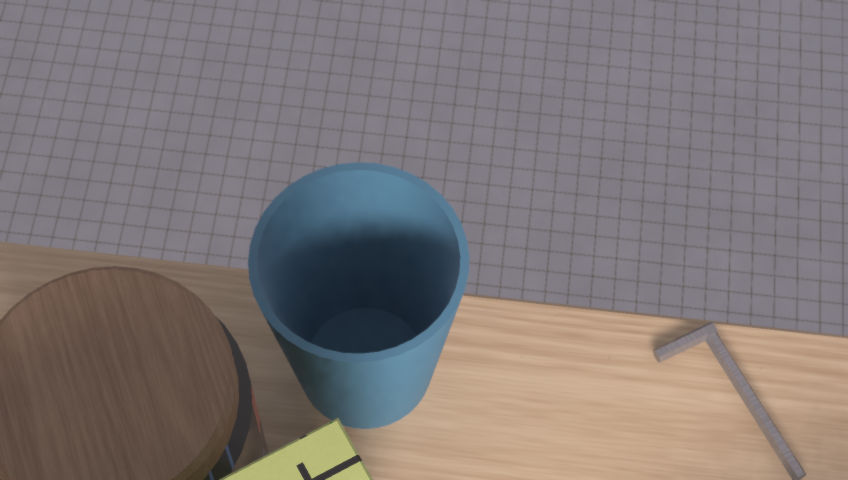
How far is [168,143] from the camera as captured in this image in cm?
159.0

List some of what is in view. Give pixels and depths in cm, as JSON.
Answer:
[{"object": "hex key", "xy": [740, 387], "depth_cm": 59.0}]

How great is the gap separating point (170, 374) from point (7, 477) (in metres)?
0.053

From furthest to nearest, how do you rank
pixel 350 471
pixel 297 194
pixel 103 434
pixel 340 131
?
pixel 340 131, pixel 297 194, pixel 103 434, pixel 350 471

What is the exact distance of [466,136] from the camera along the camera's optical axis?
62.86 inches

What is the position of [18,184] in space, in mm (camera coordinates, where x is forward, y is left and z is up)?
(1567, 407, 56)

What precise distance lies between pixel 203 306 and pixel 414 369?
92 millimetres

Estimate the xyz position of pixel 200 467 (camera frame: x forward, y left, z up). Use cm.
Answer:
(44.3, 6.3, -6.5)

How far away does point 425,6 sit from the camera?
5.467ft

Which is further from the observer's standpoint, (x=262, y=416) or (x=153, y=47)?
(x=153, y=47)

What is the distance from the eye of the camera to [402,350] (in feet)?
1.635

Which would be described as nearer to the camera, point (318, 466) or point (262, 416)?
point (318, 466)

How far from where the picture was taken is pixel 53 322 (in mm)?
459

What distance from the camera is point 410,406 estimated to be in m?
0.579

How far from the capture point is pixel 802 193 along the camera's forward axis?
5.155 feet

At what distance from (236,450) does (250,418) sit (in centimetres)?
1.1

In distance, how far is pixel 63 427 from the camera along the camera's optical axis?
445mm

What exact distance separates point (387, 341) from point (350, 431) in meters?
0.038
